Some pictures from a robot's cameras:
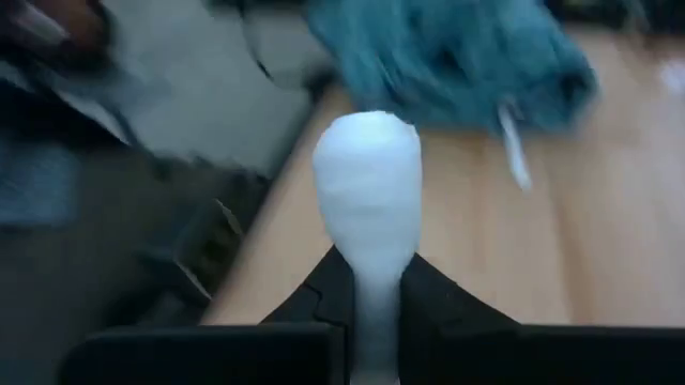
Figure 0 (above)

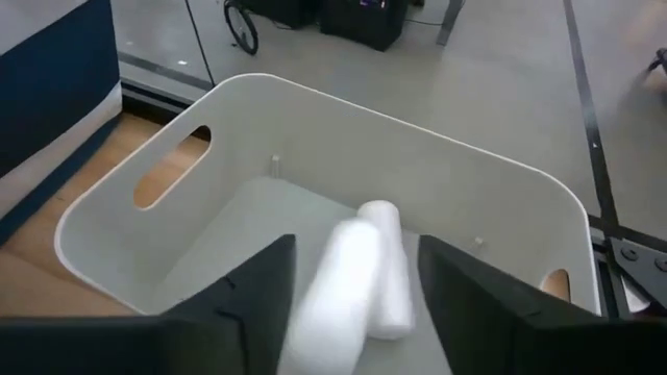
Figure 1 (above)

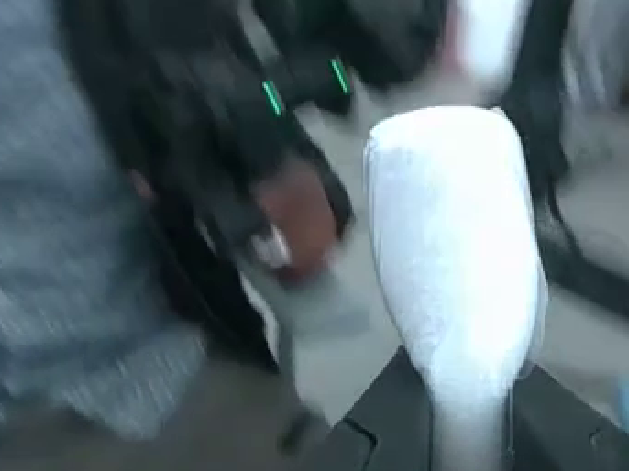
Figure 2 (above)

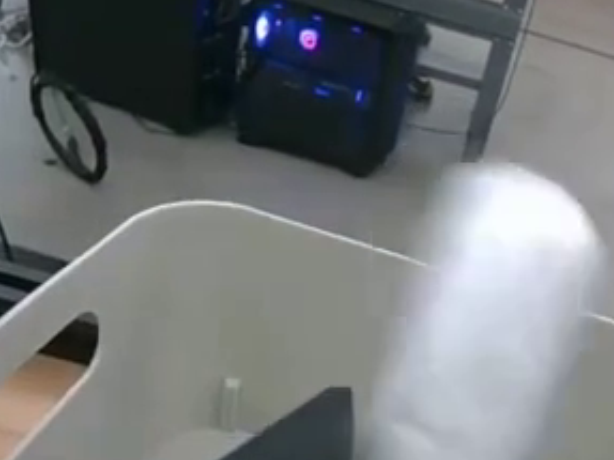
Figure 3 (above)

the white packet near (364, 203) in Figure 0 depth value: 8.2 centimetres
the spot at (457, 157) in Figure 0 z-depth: 27.7 centimetres
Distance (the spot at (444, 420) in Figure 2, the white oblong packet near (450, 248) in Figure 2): 2.5 centimetres
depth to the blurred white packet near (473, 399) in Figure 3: 10.3 centimetres
